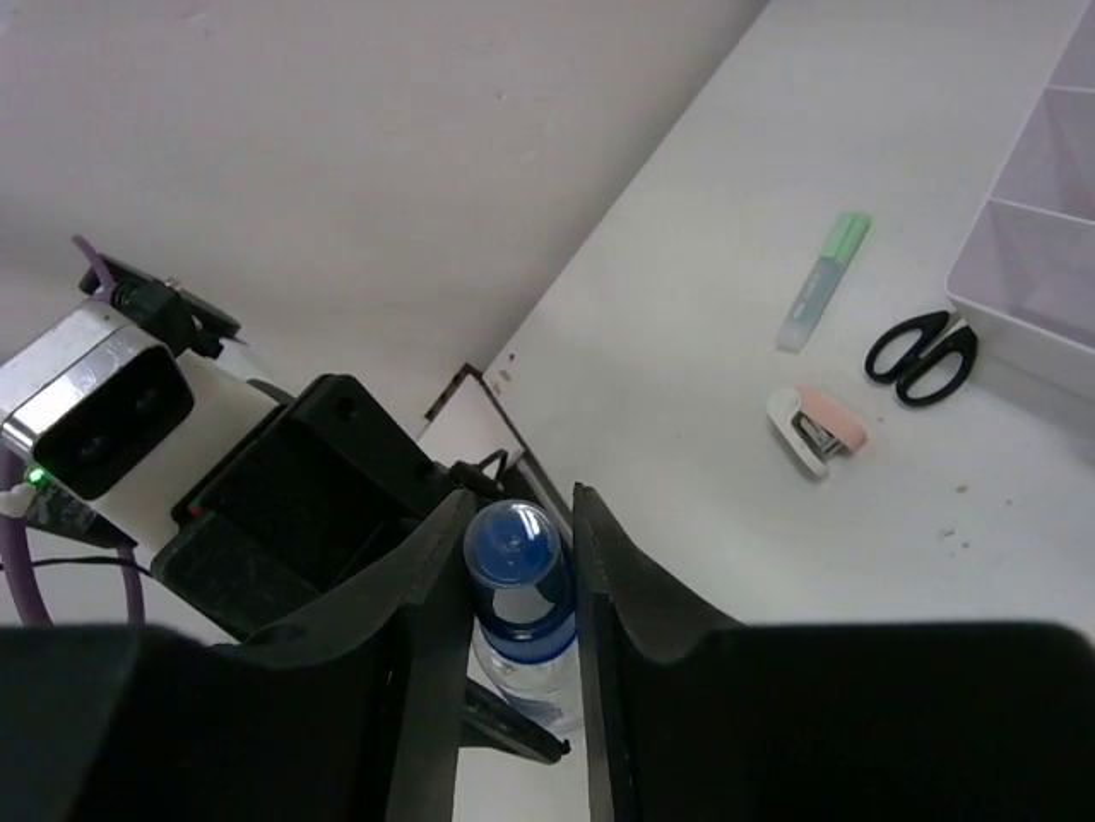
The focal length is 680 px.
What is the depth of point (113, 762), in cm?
3.2
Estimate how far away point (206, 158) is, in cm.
66.6
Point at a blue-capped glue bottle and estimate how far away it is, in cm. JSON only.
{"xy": [519, 565], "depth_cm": 11.8}
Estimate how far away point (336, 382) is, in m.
0.21
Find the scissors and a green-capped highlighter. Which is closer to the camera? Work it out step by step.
Scissors: pixel (933, 346), depth ≈ 43.1 cm
Green-capped highlighter: pixel (852, 223), depth ≈ 50.9 cm
Compare the depths: 43.1 < 50.9
Answer: scissors
